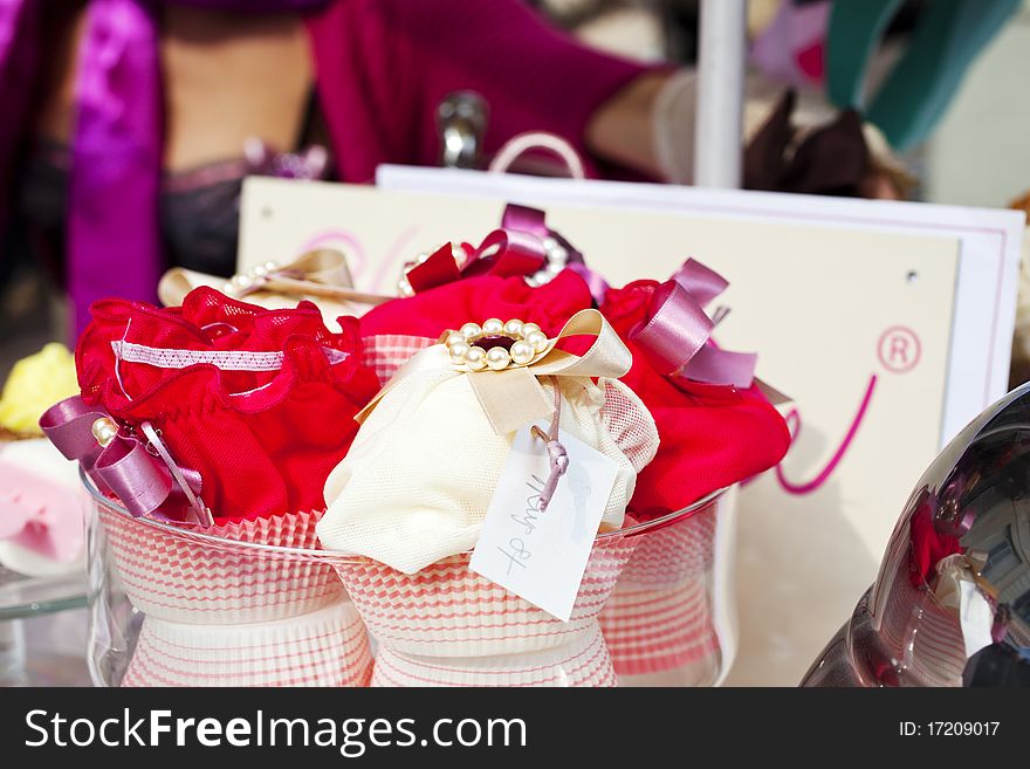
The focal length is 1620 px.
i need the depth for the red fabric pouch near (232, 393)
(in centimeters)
~48.4 centimeters
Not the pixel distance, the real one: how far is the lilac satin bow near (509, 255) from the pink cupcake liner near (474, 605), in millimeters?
~136 millimeters
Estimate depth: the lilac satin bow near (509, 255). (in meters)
~0.557 meters
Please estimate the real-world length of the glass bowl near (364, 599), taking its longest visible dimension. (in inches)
~7.6 inches
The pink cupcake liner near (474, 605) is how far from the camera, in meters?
~0.477 meters
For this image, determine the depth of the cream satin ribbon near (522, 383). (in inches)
~18.2 inches
